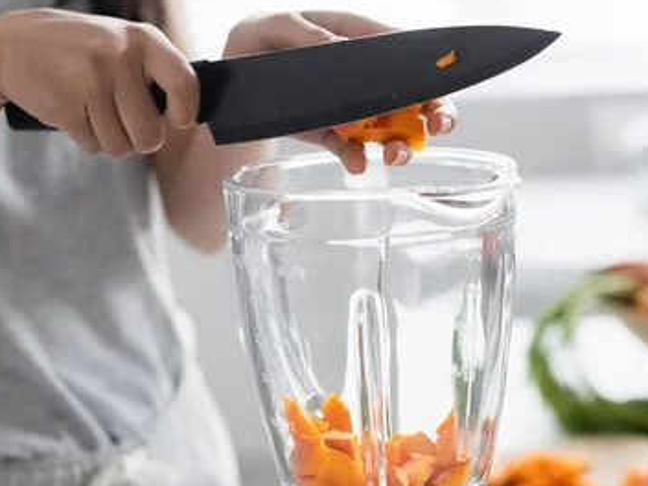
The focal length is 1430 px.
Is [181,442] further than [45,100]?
Yes

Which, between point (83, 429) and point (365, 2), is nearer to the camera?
point (83, 429)

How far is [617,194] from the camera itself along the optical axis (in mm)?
2214

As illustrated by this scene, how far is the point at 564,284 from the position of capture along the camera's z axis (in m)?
1.88

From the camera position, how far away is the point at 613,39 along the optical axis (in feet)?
8.35

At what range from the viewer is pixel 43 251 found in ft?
3.05

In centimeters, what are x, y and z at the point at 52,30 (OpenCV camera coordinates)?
(-11, -9, 61)

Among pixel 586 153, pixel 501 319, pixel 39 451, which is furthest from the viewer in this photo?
pixel 586 153

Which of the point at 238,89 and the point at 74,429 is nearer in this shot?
the point at 238,89

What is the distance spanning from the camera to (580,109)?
2.38 meters

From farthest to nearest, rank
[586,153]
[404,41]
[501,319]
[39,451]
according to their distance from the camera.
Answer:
[586,153] → [39,451] → [501,319] → [404,41]

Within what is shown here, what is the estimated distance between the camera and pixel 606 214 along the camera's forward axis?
2103mm

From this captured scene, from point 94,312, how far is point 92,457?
10 centimetres

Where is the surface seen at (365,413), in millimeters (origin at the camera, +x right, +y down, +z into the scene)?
(19, 79, 663)

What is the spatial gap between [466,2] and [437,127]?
1.90 m

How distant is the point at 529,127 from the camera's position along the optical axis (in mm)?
2379

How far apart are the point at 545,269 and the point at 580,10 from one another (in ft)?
2.67

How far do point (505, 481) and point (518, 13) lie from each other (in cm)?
160

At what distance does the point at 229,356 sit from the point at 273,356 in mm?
1594

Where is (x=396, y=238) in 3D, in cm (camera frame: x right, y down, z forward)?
(3, 0, 62)

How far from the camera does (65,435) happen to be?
0.92 metres

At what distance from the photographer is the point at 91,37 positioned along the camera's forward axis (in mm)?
597

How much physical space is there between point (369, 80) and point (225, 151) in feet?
1.24
